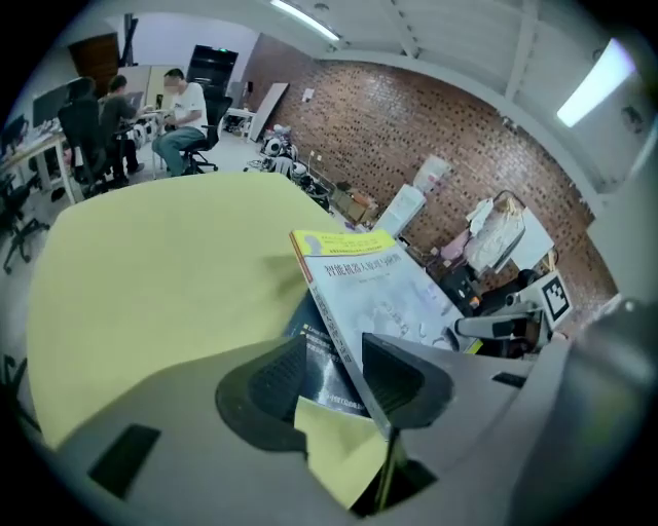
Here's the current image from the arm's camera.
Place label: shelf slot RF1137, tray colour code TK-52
Q1. how much farther is the spot at pixel column 432, row 264 compared to the dark book at column 314, row 359
Give it in feet. A rough figure will do.
A1. Approximately 5 feet

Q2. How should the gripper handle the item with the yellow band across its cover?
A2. Grip it firmly by its spine and lift it slowly so the pages and cover don't bend.

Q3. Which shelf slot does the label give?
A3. RF1137

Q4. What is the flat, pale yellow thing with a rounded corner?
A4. It is a tabletop.

Q5. Estimate depth: the spot at pixel column 258, row 218. Give it in feet. A rough figure will do.
A5. Approximately 1 foot

Q6. Depth reading at the spot at pixel column 443, row 235? Give it in feet. A rough figure will do.
A6. Approximately 6 feet

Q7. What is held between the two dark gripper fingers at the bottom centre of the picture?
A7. A paperback book

